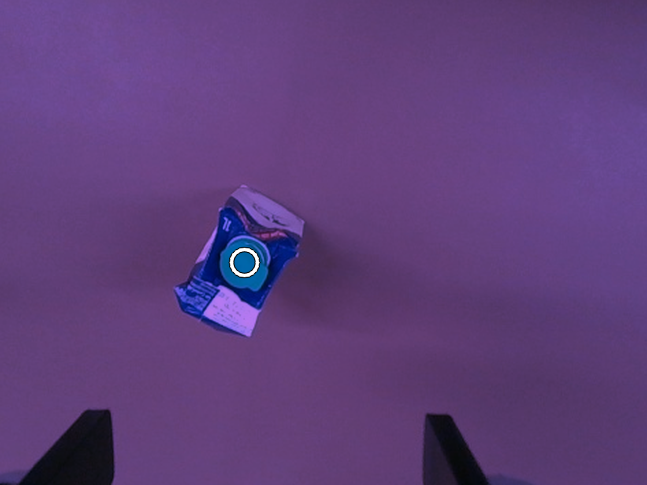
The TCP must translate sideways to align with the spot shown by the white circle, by 3.0 cm left.
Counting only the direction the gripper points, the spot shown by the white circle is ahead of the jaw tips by 19.1 cm.
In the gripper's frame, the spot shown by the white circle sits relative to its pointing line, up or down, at 1.9 cm up.
